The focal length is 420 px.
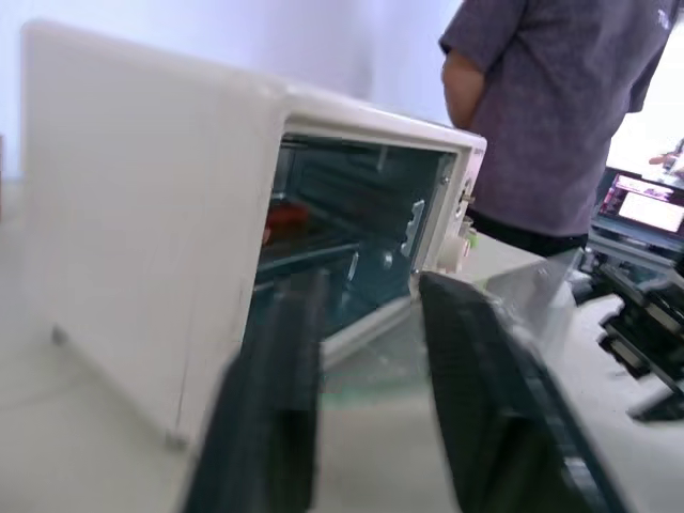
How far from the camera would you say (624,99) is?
2.859ft

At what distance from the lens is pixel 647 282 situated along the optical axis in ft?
1.00

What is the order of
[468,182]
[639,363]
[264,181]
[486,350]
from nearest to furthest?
1. [486,350]
2. [264,181]
3. [639,363]
4. [468,182]

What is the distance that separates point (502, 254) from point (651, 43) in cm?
52.4

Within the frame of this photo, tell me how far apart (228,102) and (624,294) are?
0.30 m

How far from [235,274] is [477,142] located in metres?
0.32

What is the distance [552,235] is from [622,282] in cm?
66.0

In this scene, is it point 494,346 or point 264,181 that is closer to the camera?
point 494,346

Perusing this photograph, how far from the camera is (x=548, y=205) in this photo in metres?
0.91

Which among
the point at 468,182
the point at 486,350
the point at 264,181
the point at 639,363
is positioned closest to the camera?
the point at 486,350

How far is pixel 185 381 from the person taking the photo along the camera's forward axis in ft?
0.70

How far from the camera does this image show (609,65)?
0.84 meters

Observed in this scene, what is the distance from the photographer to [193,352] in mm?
205

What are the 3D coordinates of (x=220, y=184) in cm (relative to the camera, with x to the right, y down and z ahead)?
(-5.1, -3.1, 17.7)

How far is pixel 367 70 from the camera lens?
0.92 m

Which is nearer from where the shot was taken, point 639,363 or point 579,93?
point 639,363

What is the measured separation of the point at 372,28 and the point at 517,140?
1.268 feet

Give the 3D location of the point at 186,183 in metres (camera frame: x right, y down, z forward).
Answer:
(-0.069, -0.033, 0.185)

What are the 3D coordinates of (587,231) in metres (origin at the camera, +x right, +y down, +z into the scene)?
(0.553, -0.060, 0.942)

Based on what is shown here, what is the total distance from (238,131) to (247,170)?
0.050 feet

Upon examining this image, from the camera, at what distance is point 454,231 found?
1.502 feet

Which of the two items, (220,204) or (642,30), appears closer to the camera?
(220,204)

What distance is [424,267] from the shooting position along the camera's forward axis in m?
0.44
